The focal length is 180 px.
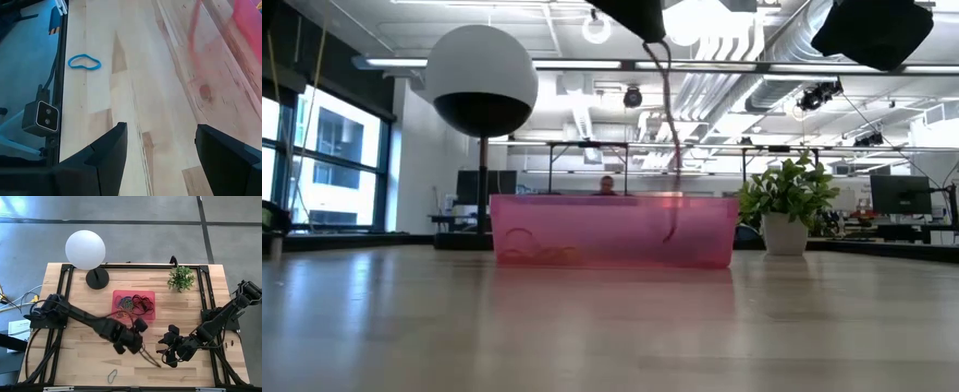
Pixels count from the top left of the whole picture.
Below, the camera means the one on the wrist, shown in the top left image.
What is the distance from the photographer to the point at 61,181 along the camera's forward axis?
4.0cm

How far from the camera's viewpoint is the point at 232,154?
64 mm

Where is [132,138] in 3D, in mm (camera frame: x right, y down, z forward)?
(3, 60, 266)

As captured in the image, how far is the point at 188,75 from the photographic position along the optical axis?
0.284m

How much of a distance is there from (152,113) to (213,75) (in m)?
0.113

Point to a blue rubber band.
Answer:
(83,62)

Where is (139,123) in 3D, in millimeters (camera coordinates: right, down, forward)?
(15, 40, 272)

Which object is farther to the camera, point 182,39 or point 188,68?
point 182,39

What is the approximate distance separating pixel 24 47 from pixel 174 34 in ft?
7.045

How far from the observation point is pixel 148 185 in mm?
229

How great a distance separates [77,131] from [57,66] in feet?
0.534

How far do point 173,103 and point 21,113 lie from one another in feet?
5.081

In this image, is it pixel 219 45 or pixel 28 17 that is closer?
pixel 219 45

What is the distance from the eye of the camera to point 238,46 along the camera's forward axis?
281mm

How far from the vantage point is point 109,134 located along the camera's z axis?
0.293ft

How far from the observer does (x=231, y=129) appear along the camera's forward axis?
8.94 inches

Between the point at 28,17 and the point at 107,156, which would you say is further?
the point at 28,17

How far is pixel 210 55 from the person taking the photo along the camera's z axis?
0.289 meters
